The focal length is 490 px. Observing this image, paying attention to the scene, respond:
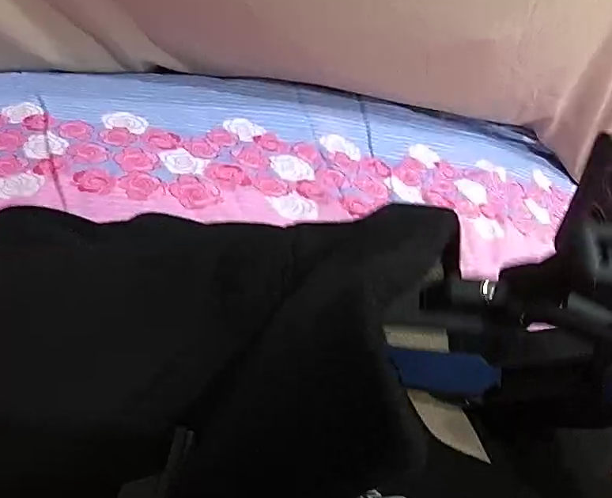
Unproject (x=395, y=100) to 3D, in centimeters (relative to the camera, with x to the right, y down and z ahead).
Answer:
(10.4, -16.6, 52.5)

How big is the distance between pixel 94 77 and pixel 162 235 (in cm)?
29.1

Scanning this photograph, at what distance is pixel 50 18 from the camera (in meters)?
0.36

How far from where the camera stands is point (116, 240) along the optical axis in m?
0.20

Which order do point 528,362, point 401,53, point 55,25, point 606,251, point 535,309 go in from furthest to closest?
point 401,53 > point 55,25 > point 528,362 > point 535,309 > point 606,251

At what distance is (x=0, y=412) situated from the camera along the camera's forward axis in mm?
139

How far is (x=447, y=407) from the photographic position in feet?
0.66

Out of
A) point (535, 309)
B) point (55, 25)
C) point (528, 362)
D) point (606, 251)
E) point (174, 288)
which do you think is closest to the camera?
point (606, 251)

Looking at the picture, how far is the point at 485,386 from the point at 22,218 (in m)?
0.21

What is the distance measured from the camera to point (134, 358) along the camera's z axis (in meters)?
0.18

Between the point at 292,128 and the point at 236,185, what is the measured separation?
0.409ft

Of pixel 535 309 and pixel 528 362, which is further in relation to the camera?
pixel 528 362

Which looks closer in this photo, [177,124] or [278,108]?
[177,124]

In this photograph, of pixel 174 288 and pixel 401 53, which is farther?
pixel 401 53

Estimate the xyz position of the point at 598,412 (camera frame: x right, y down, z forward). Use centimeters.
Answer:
(12.8, 6.3, 17.2)

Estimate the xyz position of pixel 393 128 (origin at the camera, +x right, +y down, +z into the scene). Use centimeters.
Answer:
(9.6, -13.0, 51.0)

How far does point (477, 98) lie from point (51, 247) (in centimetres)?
48.3

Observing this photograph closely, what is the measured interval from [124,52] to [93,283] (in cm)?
31.1

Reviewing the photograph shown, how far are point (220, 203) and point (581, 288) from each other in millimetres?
242

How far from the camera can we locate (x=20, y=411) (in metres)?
0.14

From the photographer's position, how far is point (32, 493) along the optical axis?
0.13m

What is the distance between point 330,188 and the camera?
0.39 m

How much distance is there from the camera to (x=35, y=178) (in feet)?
0.93
